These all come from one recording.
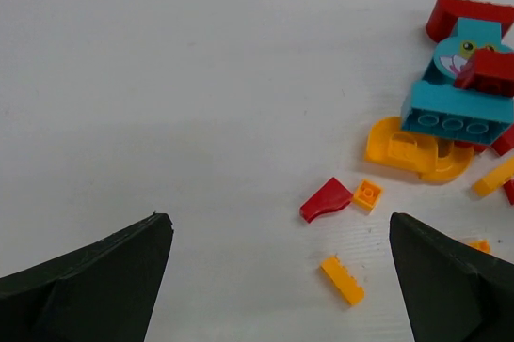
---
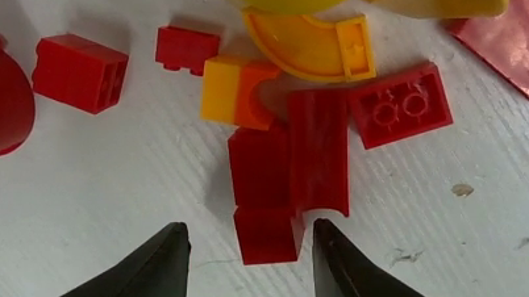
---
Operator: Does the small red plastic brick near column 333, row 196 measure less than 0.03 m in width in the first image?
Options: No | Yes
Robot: Yes
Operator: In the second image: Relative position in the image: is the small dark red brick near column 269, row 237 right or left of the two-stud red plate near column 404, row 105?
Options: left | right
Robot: left
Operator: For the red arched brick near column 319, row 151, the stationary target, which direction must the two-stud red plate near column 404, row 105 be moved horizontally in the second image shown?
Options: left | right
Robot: left
